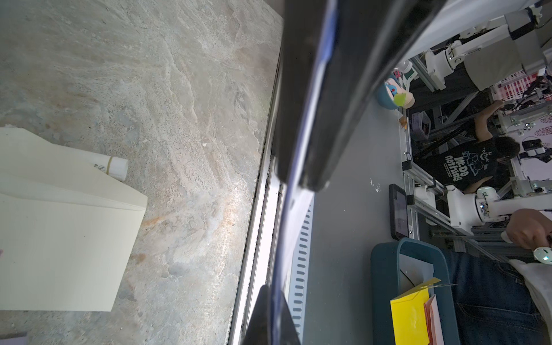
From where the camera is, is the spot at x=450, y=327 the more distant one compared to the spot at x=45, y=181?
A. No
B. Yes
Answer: B
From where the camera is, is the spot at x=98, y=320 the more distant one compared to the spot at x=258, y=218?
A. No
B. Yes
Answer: A
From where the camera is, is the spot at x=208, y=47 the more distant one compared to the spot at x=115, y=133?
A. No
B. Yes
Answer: B
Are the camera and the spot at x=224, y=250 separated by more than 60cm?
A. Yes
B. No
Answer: B
